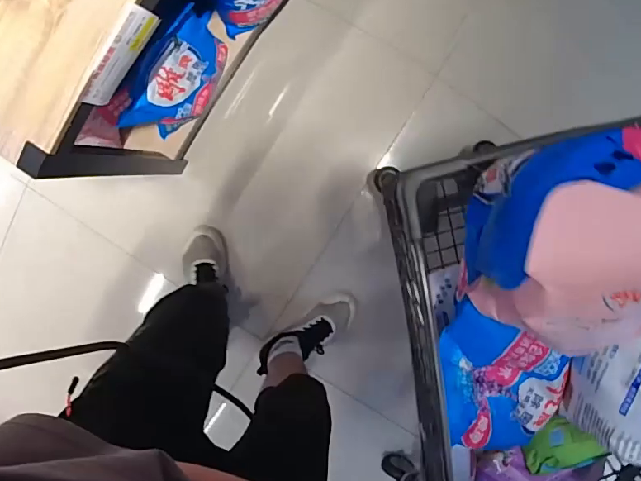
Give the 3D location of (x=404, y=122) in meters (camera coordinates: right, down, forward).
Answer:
(0.203, -0.284, 1.188)

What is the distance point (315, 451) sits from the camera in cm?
70.1

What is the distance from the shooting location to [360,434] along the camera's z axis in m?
1.342

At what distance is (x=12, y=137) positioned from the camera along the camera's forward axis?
585 millimetres

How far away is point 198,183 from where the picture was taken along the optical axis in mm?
1238

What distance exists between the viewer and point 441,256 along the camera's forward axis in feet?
2.441

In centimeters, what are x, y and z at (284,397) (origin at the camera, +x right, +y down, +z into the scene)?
(-6.1, 27.4, 85.8)

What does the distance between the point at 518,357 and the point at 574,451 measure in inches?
10.41

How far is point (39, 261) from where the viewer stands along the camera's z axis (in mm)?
1273

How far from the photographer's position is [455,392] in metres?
0.599

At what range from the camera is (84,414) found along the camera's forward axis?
494 mm

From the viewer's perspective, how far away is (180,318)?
704 millimetres

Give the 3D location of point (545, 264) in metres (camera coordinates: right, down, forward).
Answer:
(0.123, 0.010, 0.257)
